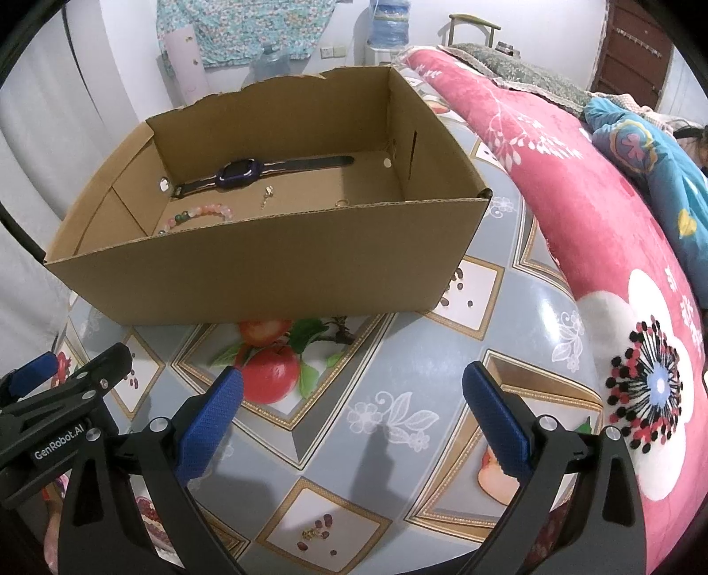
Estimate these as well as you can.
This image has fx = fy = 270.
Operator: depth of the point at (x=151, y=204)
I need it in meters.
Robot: 0.251 meters
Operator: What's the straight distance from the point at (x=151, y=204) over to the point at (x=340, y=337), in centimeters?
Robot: 27.6 centimeters
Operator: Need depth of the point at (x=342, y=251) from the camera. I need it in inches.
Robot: 4.9 inches
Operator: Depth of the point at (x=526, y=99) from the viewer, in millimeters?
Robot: 392 millimeters
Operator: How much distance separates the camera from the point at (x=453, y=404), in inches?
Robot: 6.5 inches
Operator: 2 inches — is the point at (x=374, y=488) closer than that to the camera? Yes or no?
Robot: No
